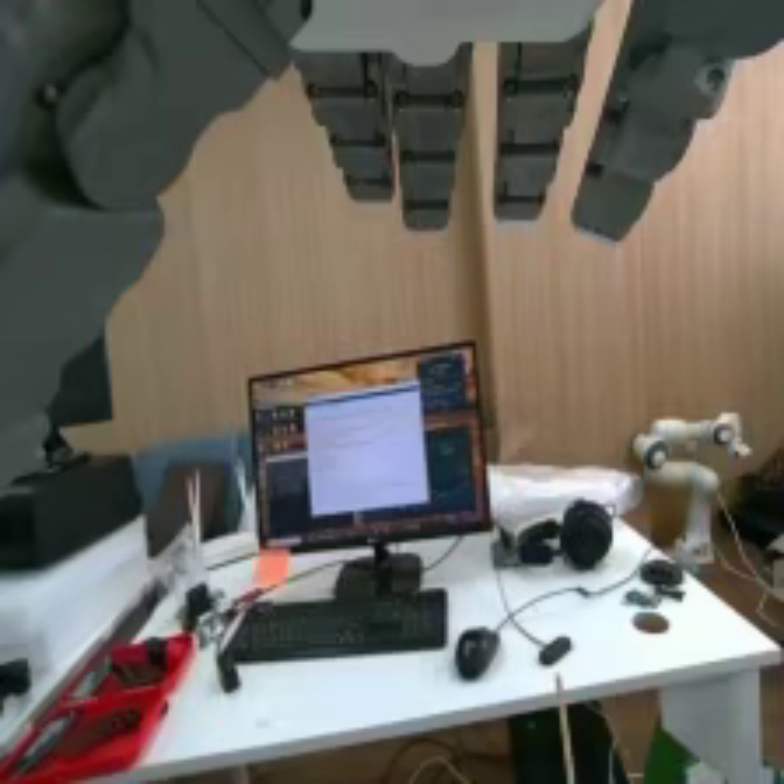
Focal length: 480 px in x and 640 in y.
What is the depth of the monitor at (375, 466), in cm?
109.1
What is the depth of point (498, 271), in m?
2.51
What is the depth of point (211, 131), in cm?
259.3
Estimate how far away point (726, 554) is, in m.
2.53
